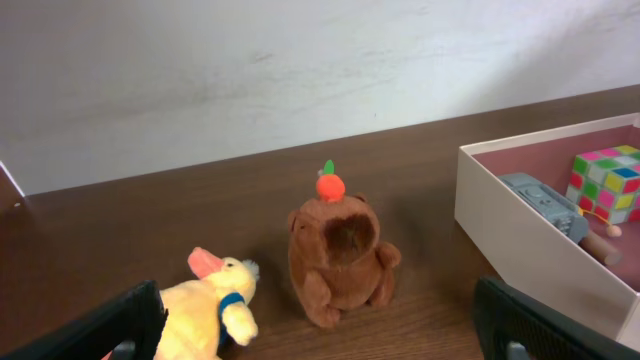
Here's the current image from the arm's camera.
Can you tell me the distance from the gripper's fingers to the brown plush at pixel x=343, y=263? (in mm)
156 millimetres
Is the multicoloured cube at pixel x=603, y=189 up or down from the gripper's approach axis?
down
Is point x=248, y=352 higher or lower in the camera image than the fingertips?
lower
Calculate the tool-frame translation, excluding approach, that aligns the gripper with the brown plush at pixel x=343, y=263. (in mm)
right by 18 millimetres / down by 93 millimetres
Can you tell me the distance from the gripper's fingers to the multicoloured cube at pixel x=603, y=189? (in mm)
361 millimetres
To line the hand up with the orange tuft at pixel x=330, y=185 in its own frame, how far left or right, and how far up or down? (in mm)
right by 8 millimetres / down by 40 millimetres
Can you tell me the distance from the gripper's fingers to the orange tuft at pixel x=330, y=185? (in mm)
155 millimetres
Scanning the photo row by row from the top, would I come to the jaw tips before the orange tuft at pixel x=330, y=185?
no
